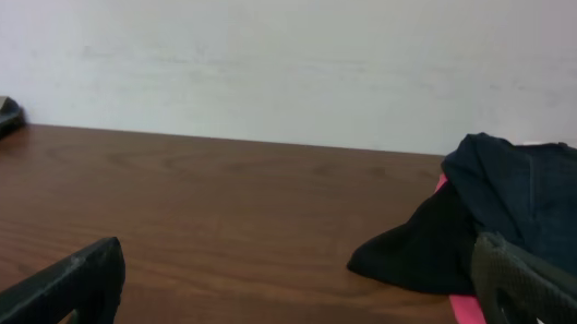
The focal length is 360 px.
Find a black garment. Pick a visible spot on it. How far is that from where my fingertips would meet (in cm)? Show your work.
Where the fingertips would meet: at (293, 265), depth ≈ 9.5 cm
Black garment: at (415, 258), depth ≈ 36.0 cm
Ahead = object depth − fingertip depth = 36.0 − 9.5 = 26.5 cm
Right of the fingertips ≈ 12.3 cm
Down from the fingertips ≈ 9.0 cm
Distance = √(ahead² + right² + down²) = √(26.5² + 12.3² + 9.0²) = 30.6 cm
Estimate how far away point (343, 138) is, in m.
0.64
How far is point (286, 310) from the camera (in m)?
0.32
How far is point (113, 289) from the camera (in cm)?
9.1
